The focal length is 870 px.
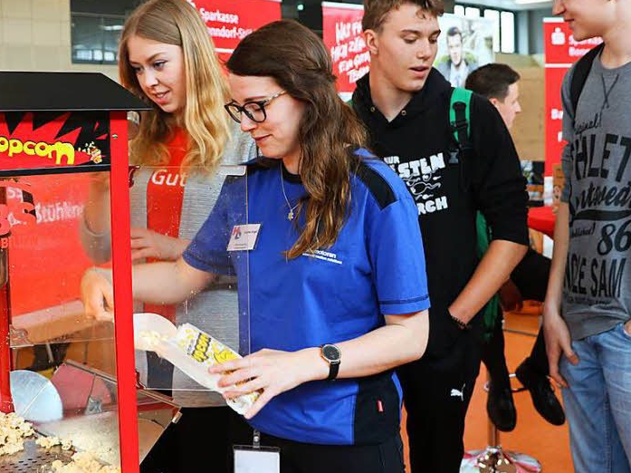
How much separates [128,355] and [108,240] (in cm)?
17

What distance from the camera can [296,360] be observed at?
1.40 meters

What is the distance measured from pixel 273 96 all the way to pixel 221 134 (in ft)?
1.27

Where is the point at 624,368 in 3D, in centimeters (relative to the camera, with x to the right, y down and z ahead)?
(65, 28, 190)

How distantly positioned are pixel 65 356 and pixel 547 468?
2830 mm

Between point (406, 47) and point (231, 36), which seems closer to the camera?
point (406, 47)

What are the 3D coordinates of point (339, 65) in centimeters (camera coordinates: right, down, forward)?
(16, -113, 576)

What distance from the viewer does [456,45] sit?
6503mm

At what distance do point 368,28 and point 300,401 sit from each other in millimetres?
1159

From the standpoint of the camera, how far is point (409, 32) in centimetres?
222

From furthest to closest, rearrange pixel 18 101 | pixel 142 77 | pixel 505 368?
pixel 505 368
pixel 142 77
pixel 18 101

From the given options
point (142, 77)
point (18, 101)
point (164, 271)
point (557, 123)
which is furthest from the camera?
point (557, 123)

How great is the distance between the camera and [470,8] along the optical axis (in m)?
18.8

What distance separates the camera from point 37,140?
1.12 meters

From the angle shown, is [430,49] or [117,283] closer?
[117,283]

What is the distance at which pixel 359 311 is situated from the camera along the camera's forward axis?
1547mm

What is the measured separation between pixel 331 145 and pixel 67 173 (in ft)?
1.68

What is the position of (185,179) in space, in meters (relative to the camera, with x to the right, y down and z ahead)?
(-0.23, -0.10, 1.54)

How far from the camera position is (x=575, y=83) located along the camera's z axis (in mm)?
2061

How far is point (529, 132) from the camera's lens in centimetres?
928

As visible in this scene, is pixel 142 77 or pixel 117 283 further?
pixel 142 77

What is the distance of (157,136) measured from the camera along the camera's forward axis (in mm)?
1998

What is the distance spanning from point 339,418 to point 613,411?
0.77 m
